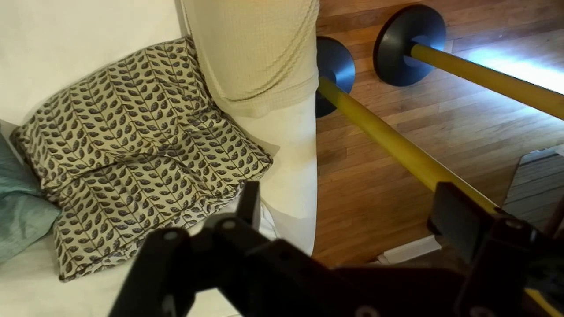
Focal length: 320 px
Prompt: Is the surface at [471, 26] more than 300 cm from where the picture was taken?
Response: no

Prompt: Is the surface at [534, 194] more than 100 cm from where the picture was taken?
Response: yes

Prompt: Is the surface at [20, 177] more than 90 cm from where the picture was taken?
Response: no

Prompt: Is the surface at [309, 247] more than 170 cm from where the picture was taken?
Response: no

